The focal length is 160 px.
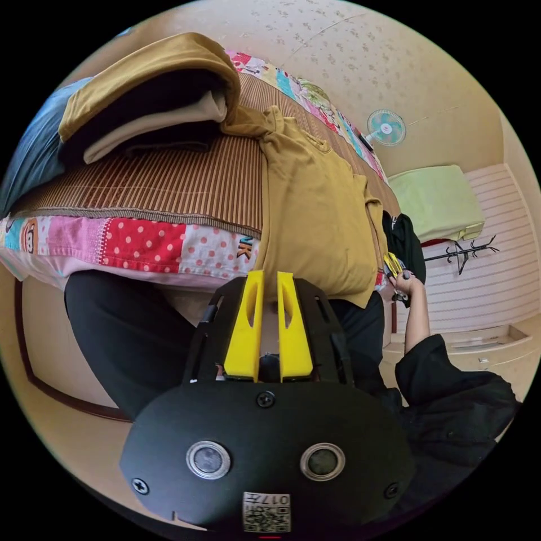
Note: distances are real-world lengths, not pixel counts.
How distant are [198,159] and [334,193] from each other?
401mm

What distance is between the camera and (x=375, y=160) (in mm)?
1086

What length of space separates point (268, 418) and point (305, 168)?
0.502m

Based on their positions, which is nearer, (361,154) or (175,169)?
(175,169)

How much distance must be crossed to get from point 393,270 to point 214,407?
75.5cm

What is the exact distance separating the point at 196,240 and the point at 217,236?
0.032 m

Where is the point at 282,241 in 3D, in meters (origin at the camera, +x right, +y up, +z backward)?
(0.018, 0.066, -0.300)

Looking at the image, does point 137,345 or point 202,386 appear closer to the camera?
point 202,386

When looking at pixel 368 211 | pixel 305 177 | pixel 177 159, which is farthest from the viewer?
pixel 368 211

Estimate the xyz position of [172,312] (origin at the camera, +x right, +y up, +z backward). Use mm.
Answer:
(-196, -71, -271)

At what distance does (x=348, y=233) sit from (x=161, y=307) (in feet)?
1.685

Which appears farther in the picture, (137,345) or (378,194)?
(378,194)

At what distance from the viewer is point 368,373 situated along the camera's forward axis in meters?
0.379

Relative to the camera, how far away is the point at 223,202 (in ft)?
0.789

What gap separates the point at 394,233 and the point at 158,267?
35.29 inches

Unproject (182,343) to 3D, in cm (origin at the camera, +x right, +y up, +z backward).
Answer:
(-14.5, -10.8, -22.0)

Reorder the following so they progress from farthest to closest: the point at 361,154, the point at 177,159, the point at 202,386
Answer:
the point at 361,154 → the point at 177,159 → the point at 202,386

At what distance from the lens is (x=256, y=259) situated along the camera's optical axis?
27.7 cm

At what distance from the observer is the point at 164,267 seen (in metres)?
0.206

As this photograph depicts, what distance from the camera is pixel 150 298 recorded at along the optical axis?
23.1 centimetres

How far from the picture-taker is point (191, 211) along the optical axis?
213mm

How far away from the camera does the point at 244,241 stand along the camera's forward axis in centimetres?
26.4

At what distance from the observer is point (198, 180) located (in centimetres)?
22.4
